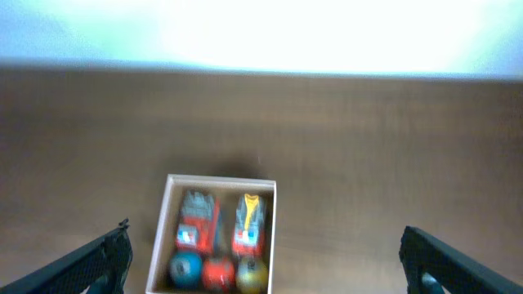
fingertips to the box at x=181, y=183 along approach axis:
34 cm
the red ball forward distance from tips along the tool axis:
25 cm
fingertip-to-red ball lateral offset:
Left 7 cm
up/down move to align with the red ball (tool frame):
Down 30 cm
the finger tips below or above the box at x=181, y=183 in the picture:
Below
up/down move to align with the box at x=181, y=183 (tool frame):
Down 19 cm
